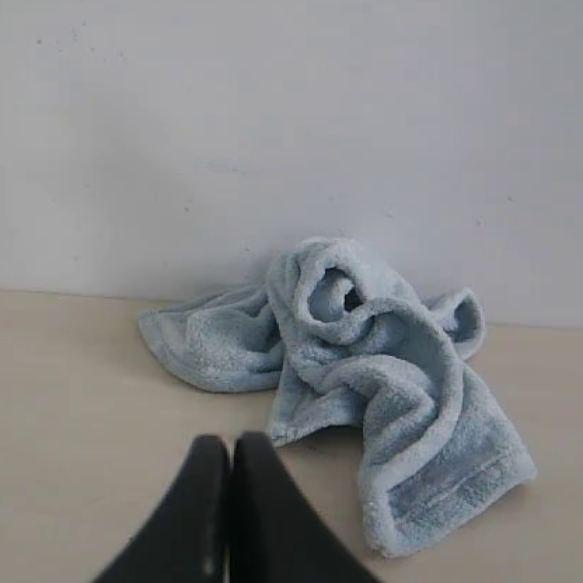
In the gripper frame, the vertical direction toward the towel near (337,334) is down.
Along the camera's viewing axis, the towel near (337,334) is 527mm out.
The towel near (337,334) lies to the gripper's right.
